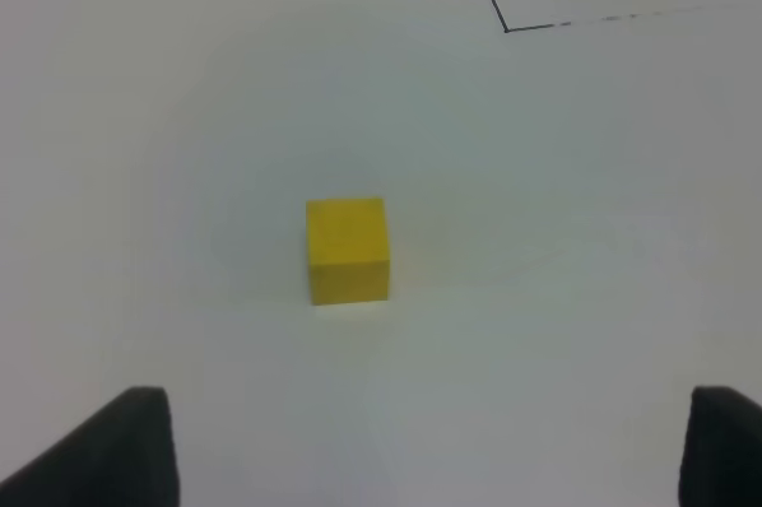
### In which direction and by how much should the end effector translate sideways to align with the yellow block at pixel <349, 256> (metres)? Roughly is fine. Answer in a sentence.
Measured sideways from the fingers, the position of the yellow block at pixel <349, 256> is 0.03 m to the left.

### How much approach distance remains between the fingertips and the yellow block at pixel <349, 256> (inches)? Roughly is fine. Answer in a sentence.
Counting only the direction the gripper points, the yellow block at pixel <349, 256> is ahead of the jaw tips by 9 in.

